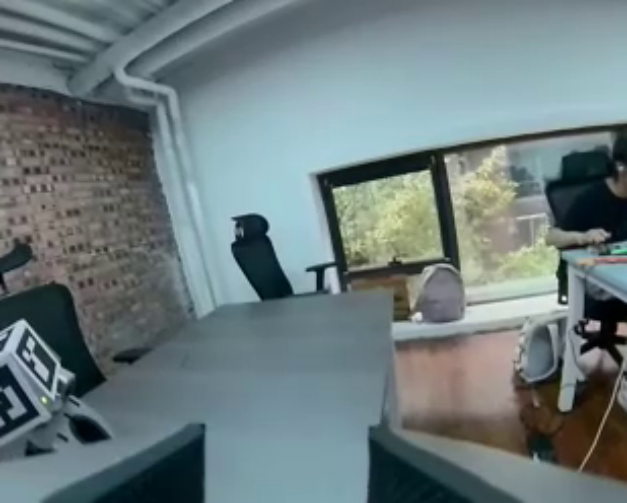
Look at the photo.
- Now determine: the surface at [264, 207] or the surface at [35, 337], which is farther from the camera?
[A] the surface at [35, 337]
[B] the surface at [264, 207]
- B
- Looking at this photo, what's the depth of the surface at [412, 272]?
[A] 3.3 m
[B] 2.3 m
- B
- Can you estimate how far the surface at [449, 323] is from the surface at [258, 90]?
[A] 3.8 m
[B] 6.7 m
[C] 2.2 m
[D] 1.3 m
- C
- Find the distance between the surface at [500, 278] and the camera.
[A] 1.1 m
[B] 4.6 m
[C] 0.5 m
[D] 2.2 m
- D
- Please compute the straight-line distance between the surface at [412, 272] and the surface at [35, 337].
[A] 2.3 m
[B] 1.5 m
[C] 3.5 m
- A
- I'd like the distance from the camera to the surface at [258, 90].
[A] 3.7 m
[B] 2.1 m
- B
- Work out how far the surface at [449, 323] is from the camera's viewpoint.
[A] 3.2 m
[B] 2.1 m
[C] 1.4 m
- B
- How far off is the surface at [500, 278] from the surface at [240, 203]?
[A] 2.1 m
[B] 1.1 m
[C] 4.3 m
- A
